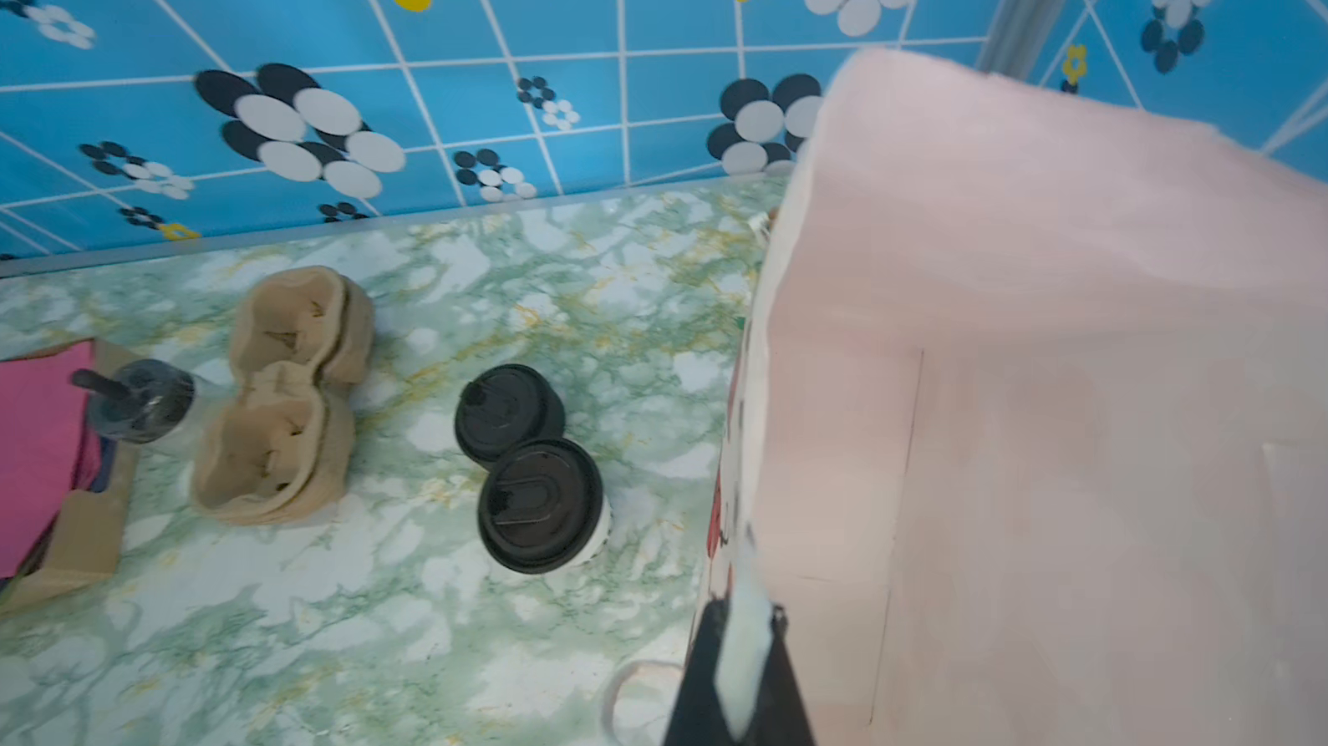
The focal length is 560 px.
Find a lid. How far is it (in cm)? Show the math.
Position in the image: (541, 499)
Opposite edges: (479, 506), (602, 506)
Apparent span = 602 - 479 = 123 px
Real span ≈ 8.3 cm
Depth = focal length · real span / apparent span = 560 · 8.3 / 123 = 37.8 cm
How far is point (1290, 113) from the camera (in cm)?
33.0
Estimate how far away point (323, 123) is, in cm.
57.6
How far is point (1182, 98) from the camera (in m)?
0.40
